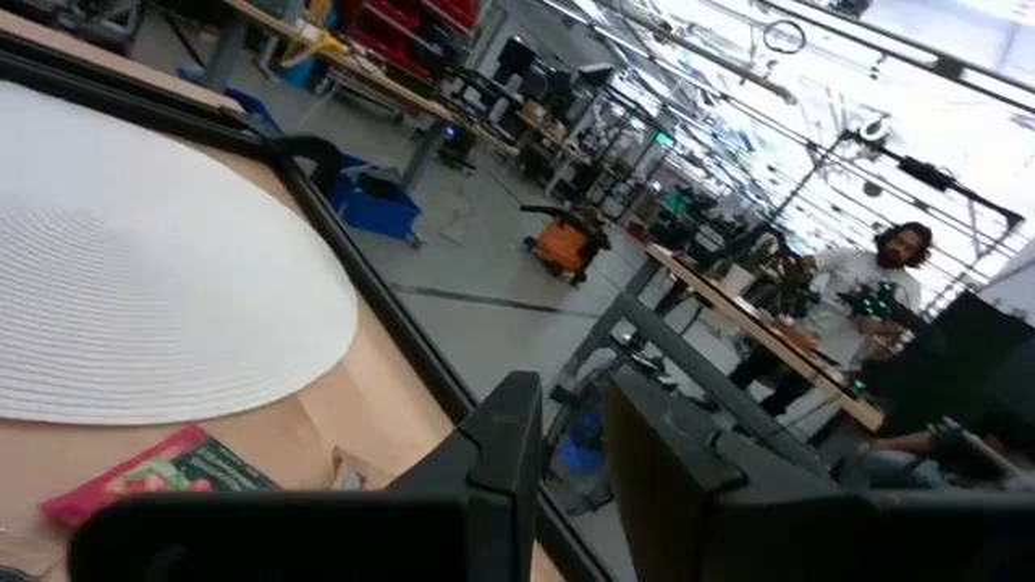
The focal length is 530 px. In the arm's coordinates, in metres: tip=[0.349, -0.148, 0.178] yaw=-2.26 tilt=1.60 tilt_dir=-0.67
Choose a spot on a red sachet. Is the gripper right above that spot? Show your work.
Red sachet: pixel (146, 477)
Going straight down, the gripper lands: below the image
Error right in the image ≈ -0.100 m
Error up in the image ≈ 0.094 m
Image right, in the arm's axes = (cos(yaw), sin(yaw)) = (cos(-2.26), sin(-2.26)) = (-0.636, -0.772)
Image up, in the arm's axes = (-sin(yaw), cos(yaw)) = (0.772, -0.636)
Move = error right × image right + error up × image up = -0.100 × (-0.636, -0.772) + 0.094 × (0.772, -0.636) = (0.136, 0.017) m
Goal = tip + move = (0.349, -0.148) + (0.136, 0.017) = (0.485, -0.131) m
Distance to move = √(0.136² + 0.017²) = 0.137 m
Lined up (within 0.02 m)? 0.137 ≥ 0.02, so no
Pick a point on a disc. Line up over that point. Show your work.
Disc: pixel (146, 307)
Going straight down, the gripper lands: below the image
Error right in the image ≈ -0.172 m
Error up in the image ≈ 0.195 m
Image right, in the arm's axes = (cos(yaw), sin(yaw)) = (cos(-2.26), sin(-2.26)) = (-0.636, -0.772)
Image up, in the arm's axes = (-sin(yaw), cos(yaw)) = (0.772, -0.636)
Move = error right × image right + error up × image up = -0.172 × (-0.636, -0.772) + 0.195 × (0.772, -0.636) = (0.260, 0.009) m
Goal = tip + move = (0.349, -0.148) + (0.260, 0.009) = (0.609, -0.139) m
Distance to move = √(0.260² + 0.009²) = 0.260 m
Lined up before moving (within 0.02 m)? 0.260 ≥ 0.02, so no
